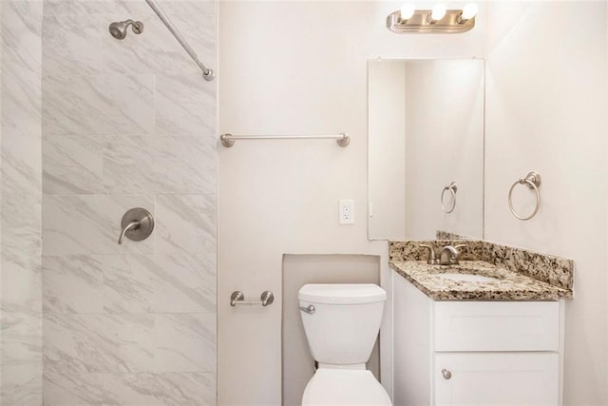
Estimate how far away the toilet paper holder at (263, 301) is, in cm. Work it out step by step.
Edge pixels: (230, 298), (274, 298)
Physical size: about 21.6 cm
Size in pixels = 274 - 230 = 44 px
Focal length: about 380 px
Depth = focal length * physical size / size in pixels = 380 * 21.6 / 44 = 186.5 cm
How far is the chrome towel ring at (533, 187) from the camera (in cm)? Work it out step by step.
Edge pixels: (528, 172), (528, 220)
Physical size: about 19.0 cm
Size in pixels = 220 - 172 = 48 px
Depth = focal length * physical size / size in pixels = 380 * 19.0 / 48 = 150.4 cm
